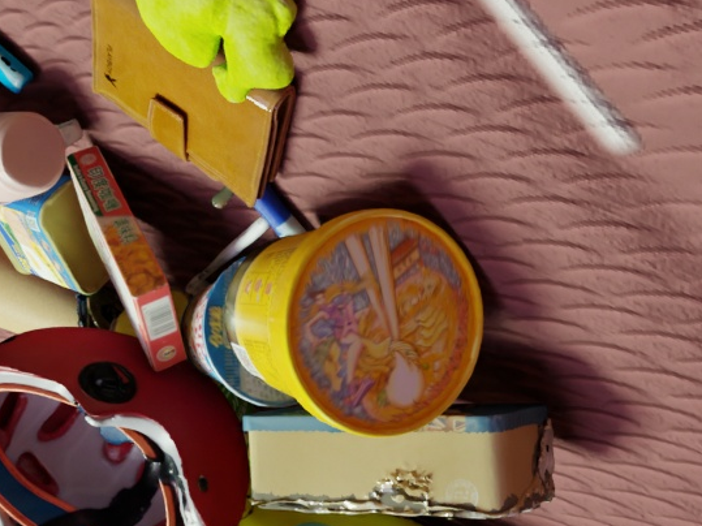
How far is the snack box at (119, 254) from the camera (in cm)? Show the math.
Endpoints: (75, 142), (179, 363)
True size ≈ 16.9 cm
Size in the image = √((179 - 75)² + (363 - 142)²) = 244 px
Focal length ≈ 1200 px
Distance from the camera = focal length · true size / size in the image = 1200 · 16.9 / 244 = 83.1 cm
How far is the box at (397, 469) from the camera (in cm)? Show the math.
Endpoints: (249, 461), (554, 461)
True size ≈ 17.9 cm
Size in the image = 554 - 249 = 305 px
Distance from the camera = focal length · true size / size in the image = 1200 · 17.9 / 305 = 70.4 cm
